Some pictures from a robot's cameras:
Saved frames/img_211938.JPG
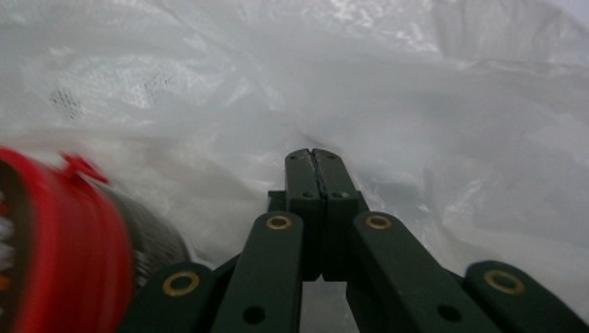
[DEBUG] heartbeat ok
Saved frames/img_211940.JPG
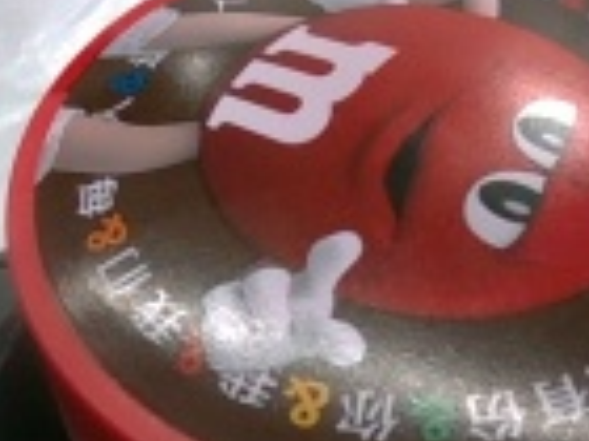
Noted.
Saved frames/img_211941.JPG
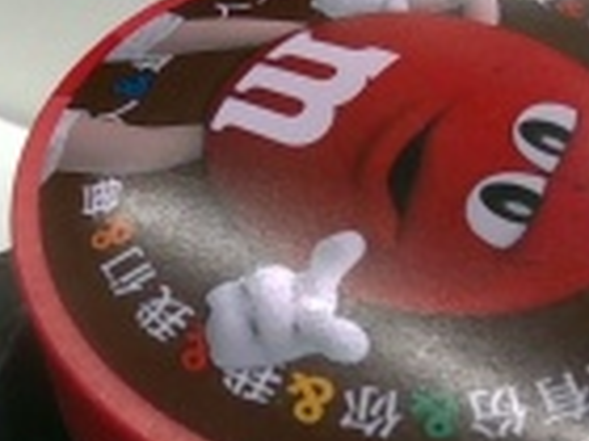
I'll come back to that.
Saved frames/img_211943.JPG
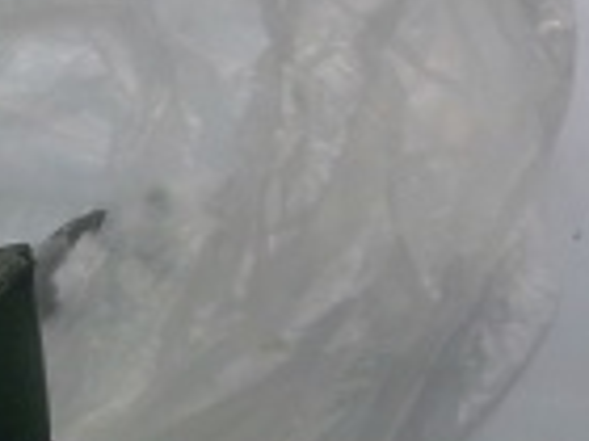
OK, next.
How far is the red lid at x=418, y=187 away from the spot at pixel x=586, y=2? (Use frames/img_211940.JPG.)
Roughly 0.032 m.
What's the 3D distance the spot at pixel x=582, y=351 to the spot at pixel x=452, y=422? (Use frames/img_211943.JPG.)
It's about 0.033 m.
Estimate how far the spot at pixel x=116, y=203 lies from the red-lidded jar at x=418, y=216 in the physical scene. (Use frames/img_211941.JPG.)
The distance is about 0.025 m.
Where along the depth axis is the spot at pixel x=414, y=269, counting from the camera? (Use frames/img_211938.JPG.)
The spot at pixel x=414, y=269 sits about 0.057 m away.
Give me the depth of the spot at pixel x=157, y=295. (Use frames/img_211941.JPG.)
The spot at pixel x=157, y=295 sits about 0.069 m away.
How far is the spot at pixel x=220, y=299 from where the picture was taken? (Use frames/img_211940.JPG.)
Approximately 0.068 m.
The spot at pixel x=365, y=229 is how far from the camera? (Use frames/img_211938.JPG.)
I'd estimate 0.068 m.
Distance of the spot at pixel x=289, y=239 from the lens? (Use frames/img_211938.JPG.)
Maybe 0.065 m.
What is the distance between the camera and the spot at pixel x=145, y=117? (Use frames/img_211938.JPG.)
Maybe 0.156 m.
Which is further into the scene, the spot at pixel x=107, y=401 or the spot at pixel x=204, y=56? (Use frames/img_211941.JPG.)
The spot at pixel x=204, y=56 is deeper.
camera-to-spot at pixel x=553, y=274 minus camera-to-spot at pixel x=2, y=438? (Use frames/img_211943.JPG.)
My estimate is 0.119 m.
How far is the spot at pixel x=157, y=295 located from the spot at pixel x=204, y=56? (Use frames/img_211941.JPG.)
They're about 0.028 m apart.
